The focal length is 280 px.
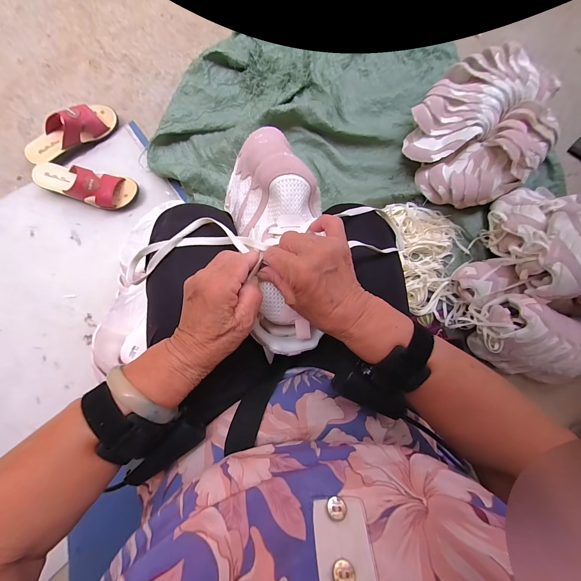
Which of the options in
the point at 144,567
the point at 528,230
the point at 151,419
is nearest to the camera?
the point at 144,567

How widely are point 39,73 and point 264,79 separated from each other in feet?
1.888

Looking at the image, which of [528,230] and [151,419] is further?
[528,230]

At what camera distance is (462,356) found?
0.810 feet

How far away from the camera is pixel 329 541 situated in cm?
16.7

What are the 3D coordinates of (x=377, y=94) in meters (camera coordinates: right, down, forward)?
(0.253, -0.568, 0.815)

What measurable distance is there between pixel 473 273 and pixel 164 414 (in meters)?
0.776

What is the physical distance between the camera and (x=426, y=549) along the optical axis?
166 millimetres

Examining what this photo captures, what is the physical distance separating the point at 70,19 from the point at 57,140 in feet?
1.133

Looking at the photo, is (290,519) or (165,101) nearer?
(290,519)

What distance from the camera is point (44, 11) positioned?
72.9 centimetres

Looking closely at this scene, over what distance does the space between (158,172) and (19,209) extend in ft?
1.142

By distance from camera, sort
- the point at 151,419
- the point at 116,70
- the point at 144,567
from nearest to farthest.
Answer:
1. the point at 144,567
2. the point at 151,419
3. the point at 116,70

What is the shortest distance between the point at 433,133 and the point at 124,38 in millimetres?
863

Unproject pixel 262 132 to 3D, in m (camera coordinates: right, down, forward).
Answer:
(-0.035, -0.200, 0.355)

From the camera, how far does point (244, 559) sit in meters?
0.158

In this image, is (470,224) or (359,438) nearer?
(359,438)

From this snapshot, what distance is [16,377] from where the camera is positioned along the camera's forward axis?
0.680 m

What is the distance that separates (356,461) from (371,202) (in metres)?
0.684

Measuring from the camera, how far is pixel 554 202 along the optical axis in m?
0.715

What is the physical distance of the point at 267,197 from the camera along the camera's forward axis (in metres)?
0.314

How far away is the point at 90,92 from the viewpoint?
729 millimetres

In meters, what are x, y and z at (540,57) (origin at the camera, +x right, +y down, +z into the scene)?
(0.852, -0.792, 0.956)
